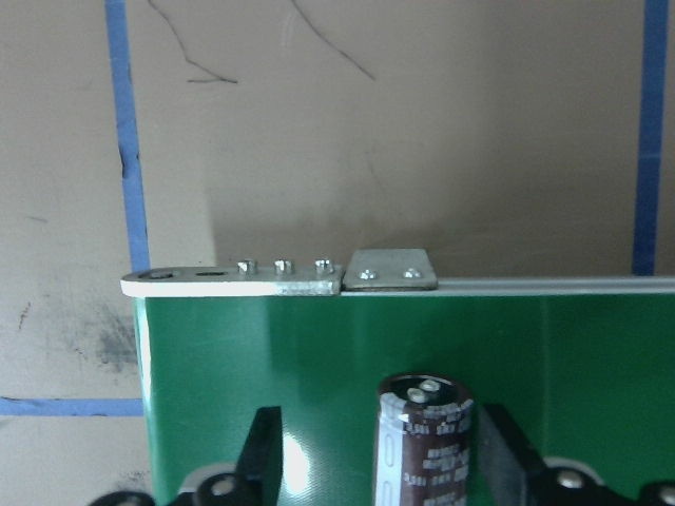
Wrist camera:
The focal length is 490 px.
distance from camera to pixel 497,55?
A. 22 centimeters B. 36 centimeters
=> A
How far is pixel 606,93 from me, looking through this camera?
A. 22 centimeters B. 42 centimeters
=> A
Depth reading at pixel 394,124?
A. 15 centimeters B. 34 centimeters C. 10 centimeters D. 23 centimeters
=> D
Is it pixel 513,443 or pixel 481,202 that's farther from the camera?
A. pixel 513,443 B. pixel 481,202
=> B
